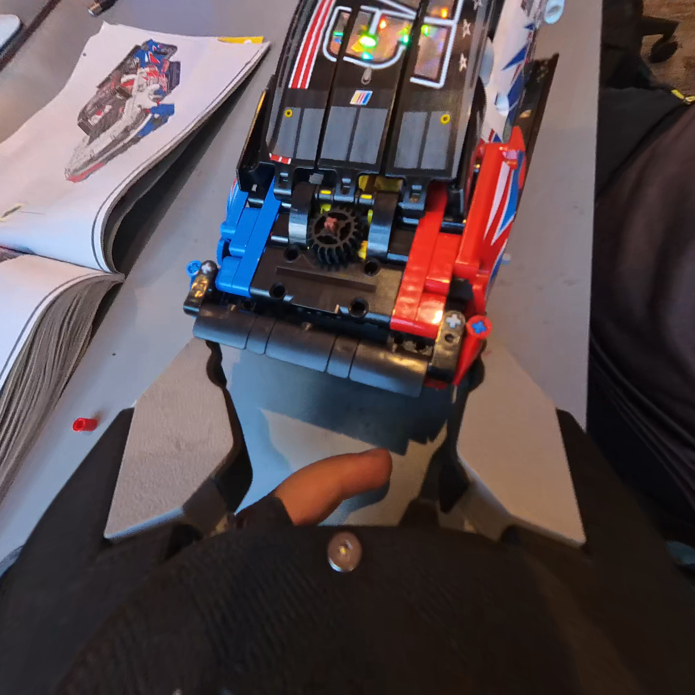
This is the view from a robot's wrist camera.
Q1. Find the distance between the grey bench at <158, 338> and the camera. (Unit: millimeters)
A1. about 186 millimetres

Q2. hey which is further back, the spot at pixel <444, 7> or the spot at pixel <176, 294>
A2. the spot at pixel <176, 294>

Q3. The spot at pixel <232, 286> is how far from the camera (millimeters)?
A3. about 107 millimetres

Q4. From this vantage point, how far off is the spot at pixel <170, 221> (millimeters)?
A4. about 216 millimetres

Q5. I'd like the distance from the camera to the spot at pixel <409, 50>. (Unit: millimeters)
A5. about 97 millimetres

